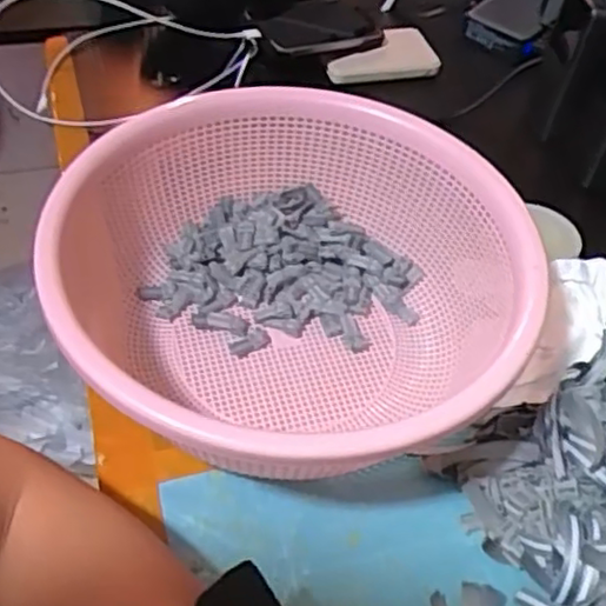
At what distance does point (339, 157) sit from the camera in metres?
0.546

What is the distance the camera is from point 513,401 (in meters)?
0.487

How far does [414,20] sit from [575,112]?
218 millimetres

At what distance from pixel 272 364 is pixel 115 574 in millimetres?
191

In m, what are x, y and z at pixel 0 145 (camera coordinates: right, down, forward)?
(-0.614, -0.320, 1.525)

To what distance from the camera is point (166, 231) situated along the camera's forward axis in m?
0.525

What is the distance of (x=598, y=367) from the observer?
0.473m

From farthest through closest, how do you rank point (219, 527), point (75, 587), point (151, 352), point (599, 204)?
1. point (599, 204)
2. point (151, 352)
3. point (219, 527)
4. point (75, 587)

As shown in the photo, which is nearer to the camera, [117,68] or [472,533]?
[472,533]

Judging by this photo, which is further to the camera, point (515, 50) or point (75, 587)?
point (515, 50)

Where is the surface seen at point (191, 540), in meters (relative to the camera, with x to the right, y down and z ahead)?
(-0.061, 0.129, 0.417)

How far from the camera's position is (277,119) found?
52.6 cm

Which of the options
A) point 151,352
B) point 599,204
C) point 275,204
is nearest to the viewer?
point 151,352

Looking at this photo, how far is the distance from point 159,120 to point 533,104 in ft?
1.214

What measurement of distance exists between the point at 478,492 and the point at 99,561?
0.724ft

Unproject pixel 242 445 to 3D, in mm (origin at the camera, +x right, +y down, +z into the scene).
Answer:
(-27, 63, 341)

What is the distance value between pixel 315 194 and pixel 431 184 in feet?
0.290

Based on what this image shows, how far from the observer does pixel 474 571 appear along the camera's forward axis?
1.375 ft

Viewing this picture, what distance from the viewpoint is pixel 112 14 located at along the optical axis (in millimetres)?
692

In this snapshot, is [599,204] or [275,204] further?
[599,204]

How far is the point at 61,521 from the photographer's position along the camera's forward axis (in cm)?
34.7

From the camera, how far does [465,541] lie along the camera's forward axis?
43.0cm

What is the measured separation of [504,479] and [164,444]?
0.654 feet
